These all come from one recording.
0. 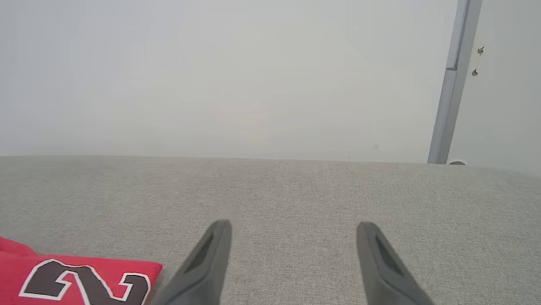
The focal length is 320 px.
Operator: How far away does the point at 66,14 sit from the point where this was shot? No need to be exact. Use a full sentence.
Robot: From where the picture was taken, the point at 66,14 is about 61 cm away.
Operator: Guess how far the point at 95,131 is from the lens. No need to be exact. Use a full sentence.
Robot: From the look of it, the point at 95,131 is 71 cm from the camera.
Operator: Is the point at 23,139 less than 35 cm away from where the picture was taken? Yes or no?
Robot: No
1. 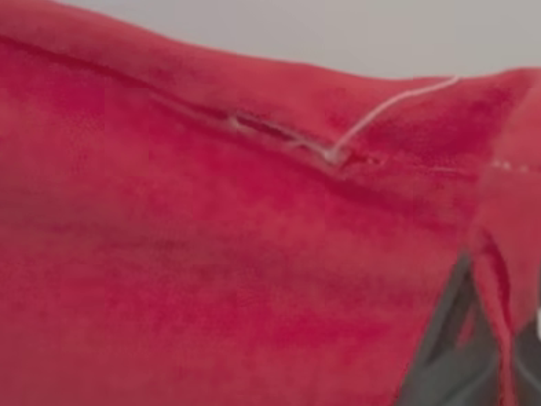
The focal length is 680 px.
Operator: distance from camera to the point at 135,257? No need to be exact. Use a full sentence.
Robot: The distance from the camera to the point at 135,257 is 22 cm.
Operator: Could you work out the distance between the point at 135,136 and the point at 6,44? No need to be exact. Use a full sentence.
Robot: A straight line from the point at 135,136 to the point at 6,44 would be 5 cm long.
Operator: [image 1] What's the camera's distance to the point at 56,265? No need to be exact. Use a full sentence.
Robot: The estimated depth of the point at 56,265 from the camera is 23 cm.
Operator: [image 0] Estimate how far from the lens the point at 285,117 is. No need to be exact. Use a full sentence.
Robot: Looking through the camera, the point at 285,117 is about 63 cm away.
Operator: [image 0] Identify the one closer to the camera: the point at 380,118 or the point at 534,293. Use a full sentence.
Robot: Measured from the camera, the closer of the point at 380,118 and the point at 534,293 is the point at 534,293.
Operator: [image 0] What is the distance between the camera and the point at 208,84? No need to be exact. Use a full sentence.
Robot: From the lens, the point at 208,84 is about 63 cm away.
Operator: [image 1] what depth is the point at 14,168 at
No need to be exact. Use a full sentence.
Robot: The camera sees the point at 14,168 at a depth of 23 cm.
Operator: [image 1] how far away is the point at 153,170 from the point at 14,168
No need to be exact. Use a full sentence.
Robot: Between the point at 14,168 and the point at 153,170, the distance is 4 cm.
